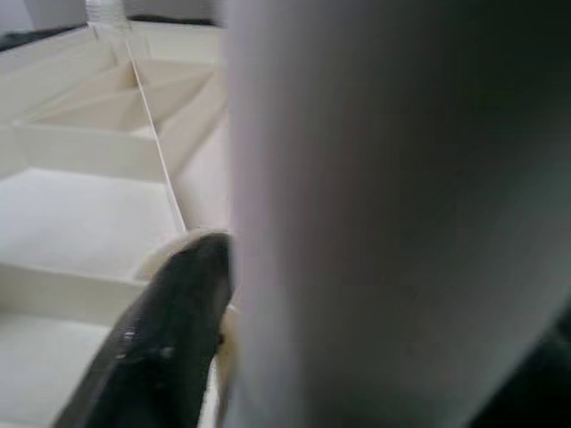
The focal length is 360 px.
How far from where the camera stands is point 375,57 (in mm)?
41

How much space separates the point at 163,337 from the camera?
6.0 cm

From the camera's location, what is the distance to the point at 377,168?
4.6cm

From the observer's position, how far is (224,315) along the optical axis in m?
0.072

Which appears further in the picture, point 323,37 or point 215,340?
point 215,340

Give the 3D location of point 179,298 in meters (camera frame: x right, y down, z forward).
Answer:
(-0.020, 0.017, 0.067)

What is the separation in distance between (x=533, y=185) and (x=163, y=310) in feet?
0.197

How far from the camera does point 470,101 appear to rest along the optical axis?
0.041 m

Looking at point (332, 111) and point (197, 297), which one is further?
point (197, 297)

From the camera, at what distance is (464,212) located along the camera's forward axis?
1.87 inches

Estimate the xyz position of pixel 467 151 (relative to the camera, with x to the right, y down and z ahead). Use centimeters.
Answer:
(2.2, -0.7, 4.4)

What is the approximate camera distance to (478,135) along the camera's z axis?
43mm

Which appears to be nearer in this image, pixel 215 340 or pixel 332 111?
pixel 332 111

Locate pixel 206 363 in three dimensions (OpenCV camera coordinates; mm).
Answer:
(-14, 28, 66)

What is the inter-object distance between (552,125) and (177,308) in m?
0.062

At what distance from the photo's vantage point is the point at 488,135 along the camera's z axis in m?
0.042

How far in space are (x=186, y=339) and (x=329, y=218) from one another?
0.034 meters

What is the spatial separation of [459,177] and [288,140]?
2.2 centimetres

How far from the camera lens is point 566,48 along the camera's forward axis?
0.038 m
